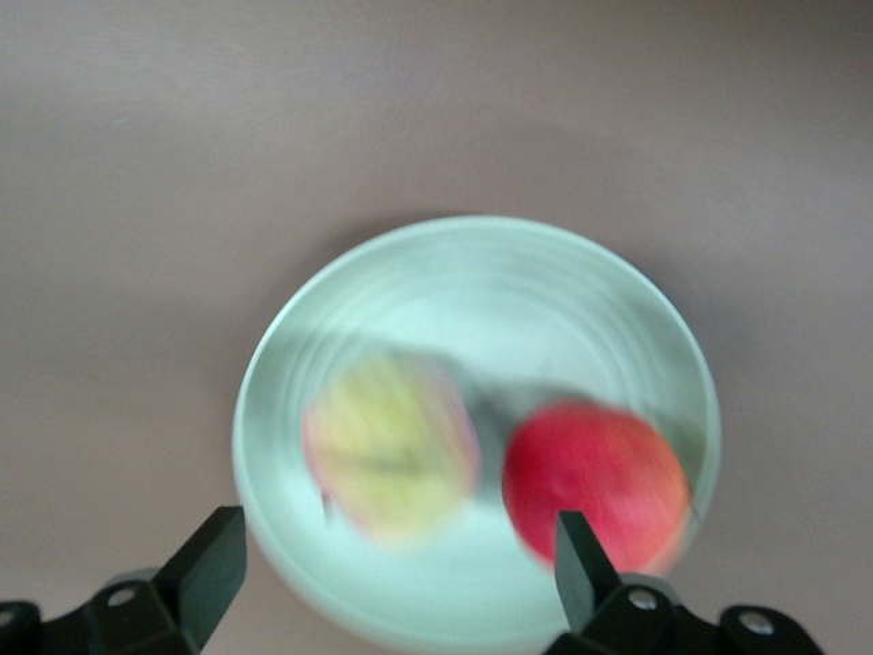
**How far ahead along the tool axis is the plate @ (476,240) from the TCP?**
About 0.079 meters along the axis.

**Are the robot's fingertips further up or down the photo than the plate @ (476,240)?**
In the photo, the robot's fingertips appear further down.

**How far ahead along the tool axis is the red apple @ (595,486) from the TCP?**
About 0.040 meters along the axis.

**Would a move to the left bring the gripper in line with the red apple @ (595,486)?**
nope

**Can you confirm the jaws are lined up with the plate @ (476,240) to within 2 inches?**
nope

